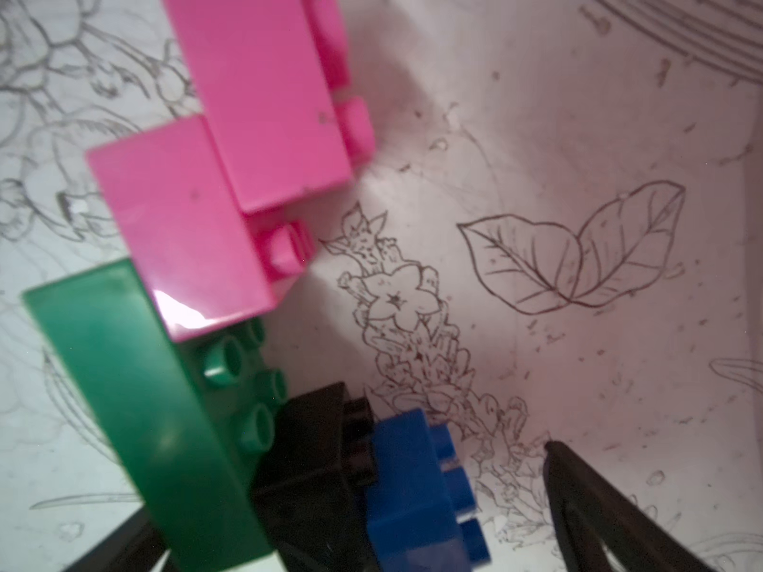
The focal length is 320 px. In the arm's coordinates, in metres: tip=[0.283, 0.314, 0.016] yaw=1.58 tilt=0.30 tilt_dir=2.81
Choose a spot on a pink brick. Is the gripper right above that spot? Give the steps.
Pink brick: pixel (221, 272)
Where the gripper would land: (386, 447)
Gap right in the image ≈ -0.031 m
Gap up in the image ≈ 0.057 m
Image right, in the arm's axes = (cos(yaw), sin(yaw)) = (cos(1.58), sin(1.58)) = (-0.009, 1.000)
Image up, in the arm's axes = (-sin(yaw), cos(yaw)) = (-1.000, -0.009)
Move = gap right × image right + gap up × image up = -0.031 × (-0.009, 1.000) + 0.057 × (-1.000, -0.009) = (-0.057, -0.032) m
New position = tip + move = (0.283, 0.314) + (-0.057, -0.032) = (0.226, 0.282) m
Distance to move = √((-0.057)² + (-0.032)²) = 0.065 m
Lined up (within 0.02 m)? 0.065 ≥ 0.02, so no
